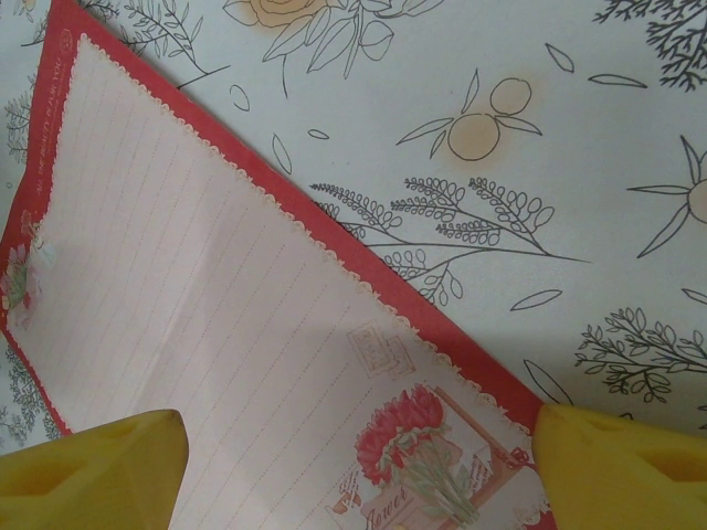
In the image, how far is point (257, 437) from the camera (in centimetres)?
13.7

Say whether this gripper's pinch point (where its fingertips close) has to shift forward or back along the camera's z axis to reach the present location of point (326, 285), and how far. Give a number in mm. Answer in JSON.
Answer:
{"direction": "forward", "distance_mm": 26}

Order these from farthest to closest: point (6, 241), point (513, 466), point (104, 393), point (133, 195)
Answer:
1. point (6, 241)
2. point (104, 393)
3. point (133, 195)
4. point (513, 466)

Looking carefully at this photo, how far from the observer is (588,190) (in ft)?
0.281

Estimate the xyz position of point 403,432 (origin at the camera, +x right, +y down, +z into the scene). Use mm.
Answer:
(12, 43, 110)

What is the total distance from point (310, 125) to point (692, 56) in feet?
0.276

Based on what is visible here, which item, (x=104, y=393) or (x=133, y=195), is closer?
(x=133, y=195)

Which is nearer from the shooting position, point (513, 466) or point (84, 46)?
point (513, 466)

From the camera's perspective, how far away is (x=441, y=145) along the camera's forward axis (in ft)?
0.330

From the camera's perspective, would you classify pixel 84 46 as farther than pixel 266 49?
Yes

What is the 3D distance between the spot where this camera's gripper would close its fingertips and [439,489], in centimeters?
3.1

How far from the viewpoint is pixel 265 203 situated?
128 millimetres

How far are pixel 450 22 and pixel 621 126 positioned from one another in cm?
4.4

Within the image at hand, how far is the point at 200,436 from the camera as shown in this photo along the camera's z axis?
0.499 ft

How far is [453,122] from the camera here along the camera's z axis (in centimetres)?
9.9

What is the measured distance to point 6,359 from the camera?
23.4 centimetres

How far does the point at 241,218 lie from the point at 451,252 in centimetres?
6.7

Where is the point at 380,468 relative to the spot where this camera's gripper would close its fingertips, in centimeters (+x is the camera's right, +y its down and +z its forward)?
(0.5, 1.9, 2.2)

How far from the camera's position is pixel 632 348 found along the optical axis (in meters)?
0.084

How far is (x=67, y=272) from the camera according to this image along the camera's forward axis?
0.192 meters

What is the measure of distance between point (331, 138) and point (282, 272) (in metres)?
0.041

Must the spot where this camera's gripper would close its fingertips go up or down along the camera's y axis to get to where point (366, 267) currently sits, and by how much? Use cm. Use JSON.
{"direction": "up", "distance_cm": 3.5}

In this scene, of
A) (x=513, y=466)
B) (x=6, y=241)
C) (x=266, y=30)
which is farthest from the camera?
(x=6, y=241)

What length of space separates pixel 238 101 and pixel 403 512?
0.127 m

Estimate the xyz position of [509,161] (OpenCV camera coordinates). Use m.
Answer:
(0.033, -0.022, 0.093)

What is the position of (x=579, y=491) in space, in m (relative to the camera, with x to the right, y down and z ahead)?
(0.041, 0.041, 0.078)

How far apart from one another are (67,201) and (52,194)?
0.014 meters
